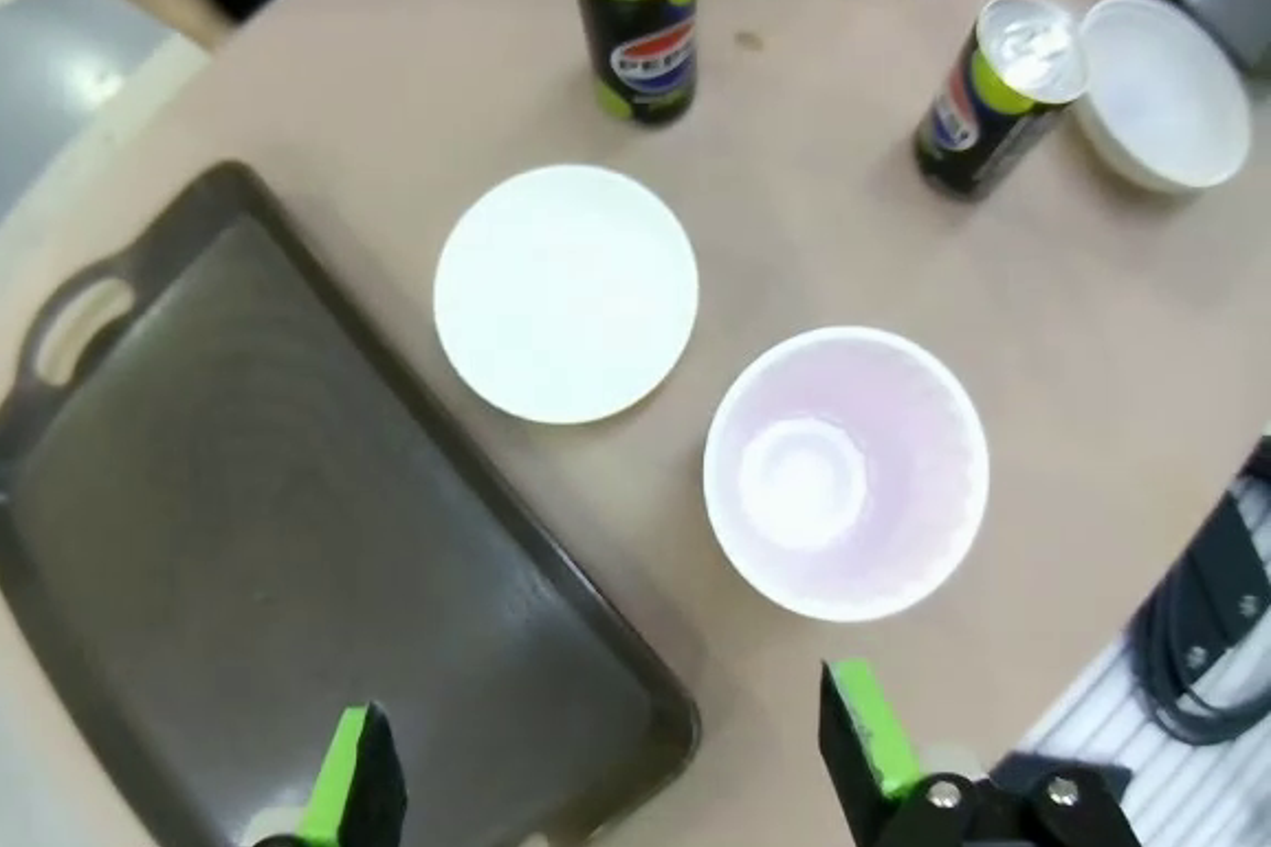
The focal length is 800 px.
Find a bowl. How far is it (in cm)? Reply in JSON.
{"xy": [843, 449], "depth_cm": 33.4}
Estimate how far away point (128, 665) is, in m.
0.388
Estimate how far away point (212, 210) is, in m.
0.403
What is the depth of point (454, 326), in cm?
33.5
